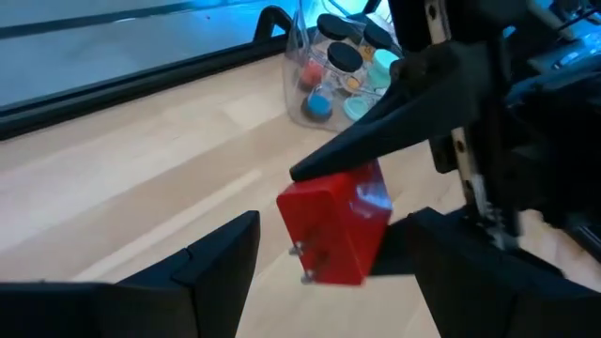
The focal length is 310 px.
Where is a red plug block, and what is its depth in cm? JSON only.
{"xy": [334, 207], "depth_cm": 11.6}
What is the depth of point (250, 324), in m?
0.260
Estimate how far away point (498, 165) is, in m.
0.137
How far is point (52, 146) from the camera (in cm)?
28.1
